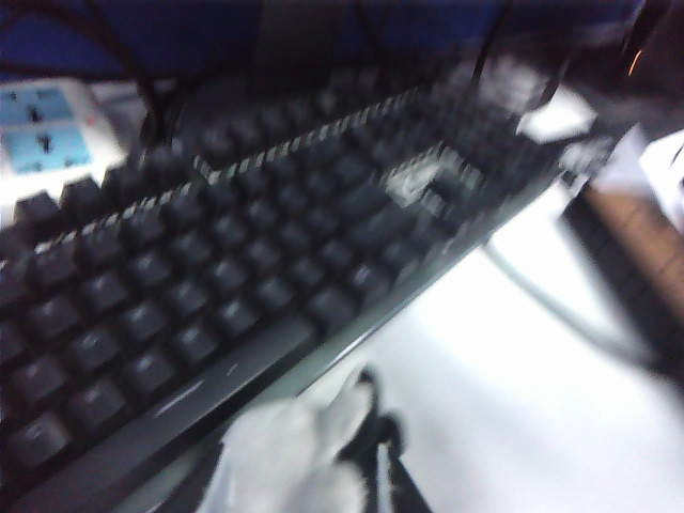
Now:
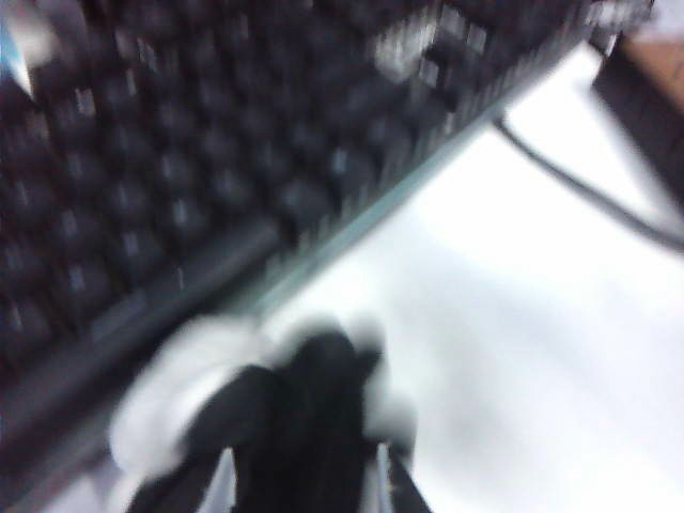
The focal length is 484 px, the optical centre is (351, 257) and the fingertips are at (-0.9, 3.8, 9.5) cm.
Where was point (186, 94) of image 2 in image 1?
[238, 208]
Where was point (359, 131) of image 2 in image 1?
[378, 250]
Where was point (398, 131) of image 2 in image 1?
[408, 251]
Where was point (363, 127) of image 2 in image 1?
[381, 246]
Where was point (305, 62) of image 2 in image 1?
[335, 189]
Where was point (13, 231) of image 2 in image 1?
[89, 318]
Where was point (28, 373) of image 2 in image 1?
[102, 441]
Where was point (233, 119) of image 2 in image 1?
[276, 232]
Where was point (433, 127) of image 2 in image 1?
[436, 249]
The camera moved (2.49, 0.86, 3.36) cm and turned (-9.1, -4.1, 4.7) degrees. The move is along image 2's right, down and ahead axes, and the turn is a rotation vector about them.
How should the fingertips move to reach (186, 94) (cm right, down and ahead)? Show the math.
In image 1: (238, 208)
Lens distortion: small
Corrected for the turn = (238, 208) rotated by (9.1, 4.1, -4.7) degrees = (265, 138)
Shift in x = 265 - 186 = 79 px
Pixels from centre = 265 - 351 = -86 px
Depth = (focal length * move right - pixels from centre * move ahead) / shift = (484 * 2.49 - (-86) * 3.36) / 79 = (1205.16 - (-288.96)) / 79 = 1494.12 / 79 = 18.9 cm
Right of the camera = (x - centre x) * depth / focal length = (186 - 351) * 18.9 / 484 = -6.4 cm
Down from the camera = (y - centre y) * depth / focal length = (94 - 257) * 18.9 / 484 = -6.4 cm
From the fingertips = (right, down, depth) - fingertips = (-6.4, -6.4, 18.9) - (-0.9, 3.8, 9.5) = (-5.5, -10.2, 9.4) cm
Between the fingers? no
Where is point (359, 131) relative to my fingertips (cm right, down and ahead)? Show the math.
In image 1: (378, 250)
Lens distortion: small
Corrected for the turn = (378, 250) rotated by (9.1, 4.1, -4.7) degrees = (410, 168)
Shift in x = 410 - 359 = 51 px
Pixels from centre = 410 - 351 = 59 px
Depth = (focal length * move right - pixels from centre * move ahead) / shift = (484 * 2.49 - 59 * 3.36) / 51 = (1205.16 - 198.24) / 51 = 1006.92 / 51 = 19.7 cm
Right of the camera = (x - centre x) * depth / focal length = (359 - 351) * 19.7 / 484 = 0.3 cm
Down from the camera = (y - centre y) * depth / focal length = (131 - 257) * 19.7 / 484 = -5.1 cm
From the fingertips = (right, down, depth) - fingertips = (0.3, -5.1, 19.7) - (-0.9, 3.8, 9.5) = (1.2, -8.9, 10.2) cm
Between the fingers? no
